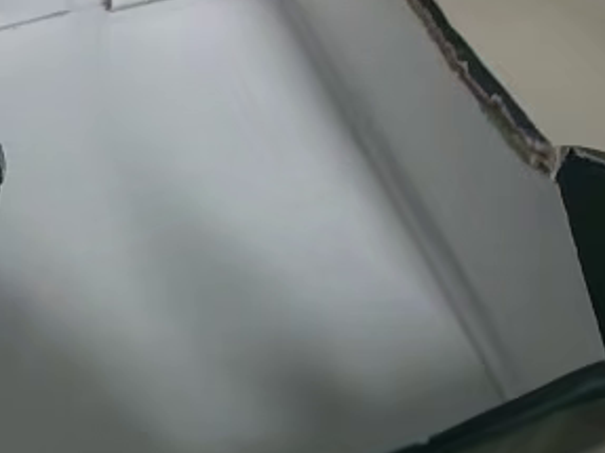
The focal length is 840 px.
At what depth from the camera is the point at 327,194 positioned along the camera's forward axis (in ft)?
0.749

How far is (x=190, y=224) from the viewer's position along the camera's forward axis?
216 mm

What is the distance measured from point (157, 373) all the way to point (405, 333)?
0.202 ft

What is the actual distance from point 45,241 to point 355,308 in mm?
79

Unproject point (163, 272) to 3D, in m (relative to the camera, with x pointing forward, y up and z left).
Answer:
(0.208, -0.011, 0.035)

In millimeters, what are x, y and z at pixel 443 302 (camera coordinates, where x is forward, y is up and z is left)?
(218, -19, -35)

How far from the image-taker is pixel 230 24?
0.255 metres

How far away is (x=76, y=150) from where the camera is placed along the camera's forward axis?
8.74 inches

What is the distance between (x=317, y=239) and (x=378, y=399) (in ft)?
0.143

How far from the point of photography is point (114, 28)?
0.247 meters

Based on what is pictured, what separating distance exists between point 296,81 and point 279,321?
78mm

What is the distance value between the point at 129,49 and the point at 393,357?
11.7 cm

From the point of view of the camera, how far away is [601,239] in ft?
0.322

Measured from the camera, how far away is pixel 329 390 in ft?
0.658

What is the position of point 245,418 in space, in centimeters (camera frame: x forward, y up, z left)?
(19.3, -4.3, 1.3)

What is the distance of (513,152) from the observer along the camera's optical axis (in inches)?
6.94

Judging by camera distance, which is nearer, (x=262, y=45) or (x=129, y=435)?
(x=129, y=435)

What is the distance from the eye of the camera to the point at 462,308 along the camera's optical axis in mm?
216

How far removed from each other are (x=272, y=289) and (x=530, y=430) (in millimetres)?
89
